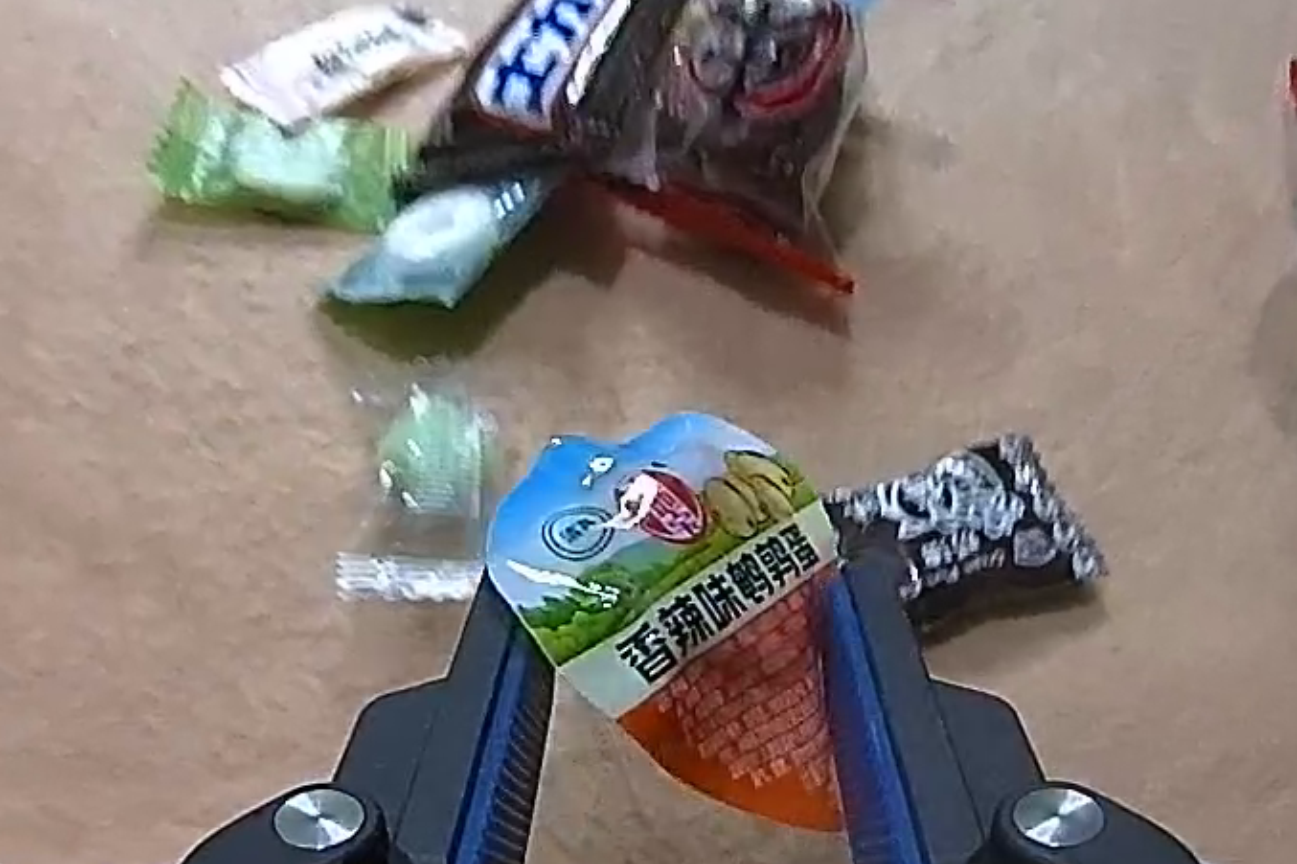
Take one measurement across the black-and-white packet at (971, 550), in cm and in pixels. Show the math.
Physical span ≈ 2.6 cm
Edge pixels: (941, 458), (993, 614)
Apparent span = √((993 − 941)² + (614 − 458)²) = 164 px
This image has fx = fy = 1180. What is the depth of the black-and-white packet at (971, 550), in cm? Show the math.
Distance from the camera = focal length × physical span ÷ apparent span = 1180 × 2.6 ÷ 164 = 18.7 cm
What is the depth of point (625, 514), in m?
0.114
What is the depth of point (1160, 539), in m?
0.187
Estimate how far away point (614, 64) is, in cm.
20.2
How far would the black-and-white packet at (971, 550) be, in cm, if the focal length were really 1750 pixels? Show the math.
Distance from the camera = focal length × physical span ÷ apparent span = 1750 × 2.6 ÷ 164 = 27.7 cm
